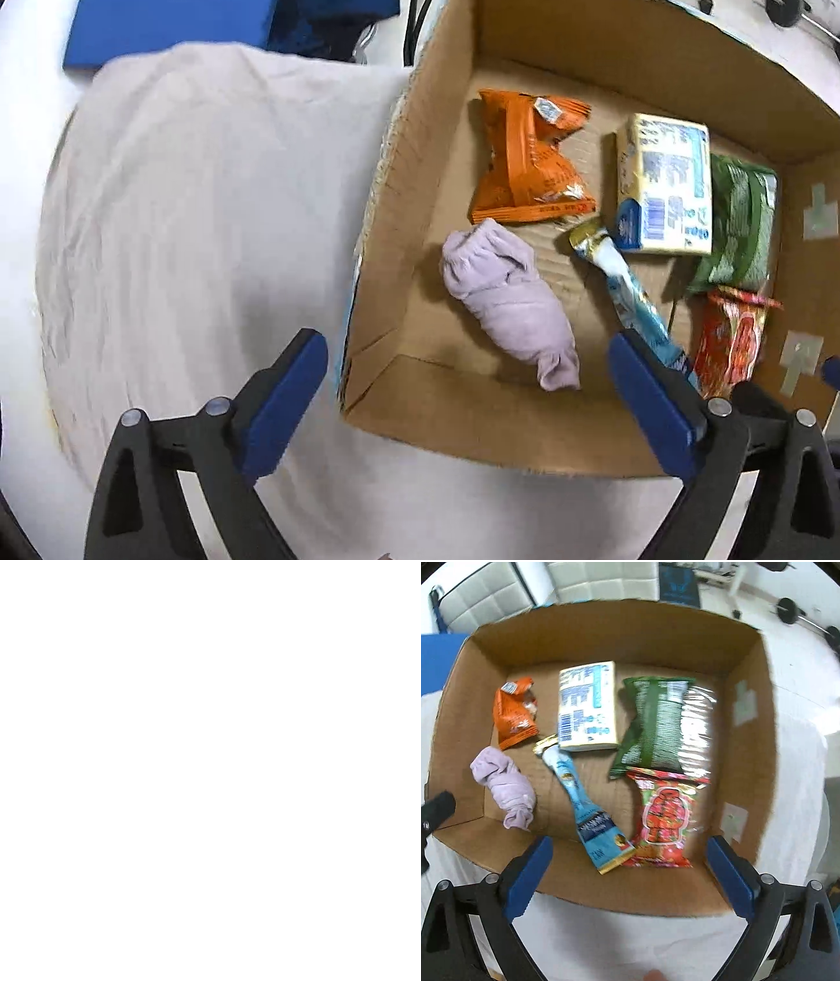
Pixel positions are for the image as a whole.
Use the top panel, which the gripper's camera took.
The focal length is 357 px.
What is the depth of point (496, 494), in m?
0.21
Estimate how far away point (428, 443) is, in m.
0.13
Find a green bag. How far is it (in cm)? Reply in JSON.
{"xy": [739, 223], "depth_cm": 19.5}
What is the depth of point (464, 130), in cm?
24.5
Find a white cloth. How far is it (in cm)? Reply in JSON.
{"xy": [192, 212], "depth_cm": 24.1}
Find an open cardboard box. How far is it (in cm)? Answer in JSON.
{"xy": [406, 159], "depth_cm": 15.9}
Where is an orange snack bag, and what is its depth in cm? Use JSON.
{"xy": [530, 159], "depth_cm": 19.3}
